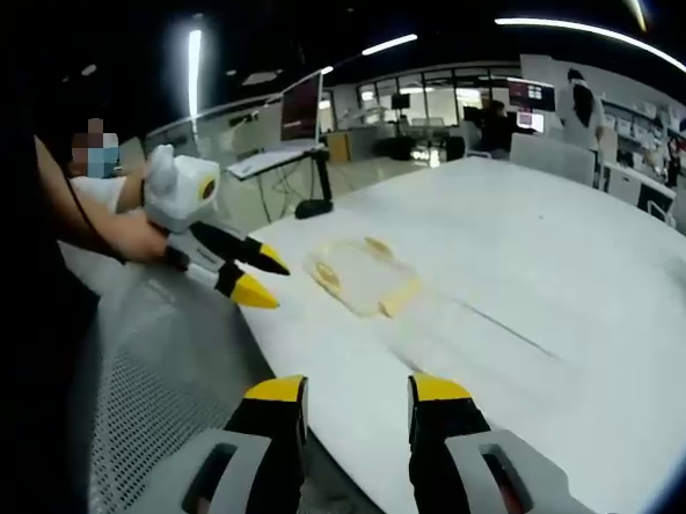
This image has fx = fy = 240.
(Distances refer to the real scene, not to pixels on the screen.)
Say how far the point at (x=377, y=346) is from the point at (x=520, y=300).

20.2 centimeters

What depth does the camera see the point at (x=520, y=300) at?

25.9 centimeters

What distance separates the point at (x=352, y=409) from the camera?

19.7 centimeters

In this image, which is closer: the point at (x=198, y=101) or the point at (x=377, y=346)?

The point at (x=377, y=346)

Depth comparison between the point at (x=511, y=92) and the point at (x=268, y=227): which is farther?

The point at (x=511, y=92)

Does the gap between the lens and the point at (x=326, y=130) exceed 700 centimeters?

No

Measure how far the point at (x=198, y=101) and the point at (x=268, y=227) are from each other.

558.6 centimeters

